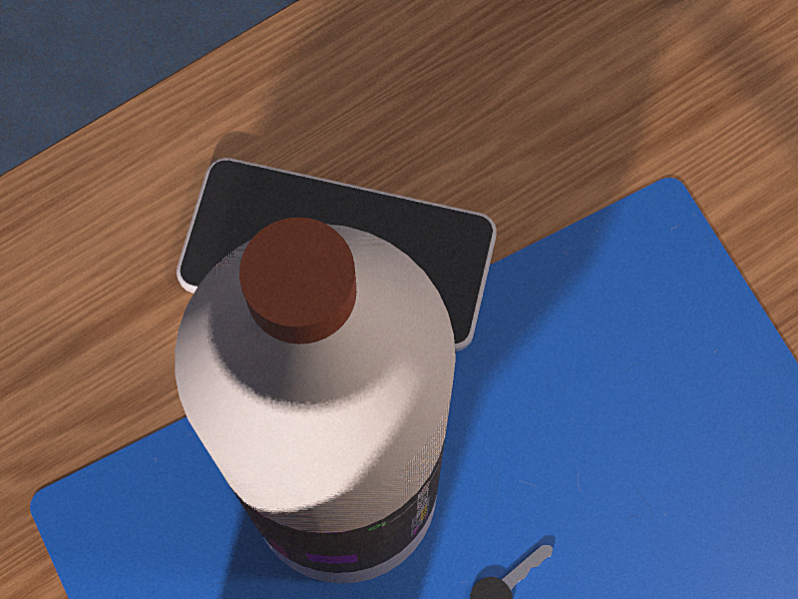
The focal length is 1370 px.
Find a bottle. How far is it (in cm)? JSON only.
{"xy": [322, 393], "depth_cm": 38.6}
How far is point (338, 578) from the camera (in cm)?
61.9
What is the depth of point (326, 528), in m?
0.481
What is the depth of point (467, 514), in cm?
64.7
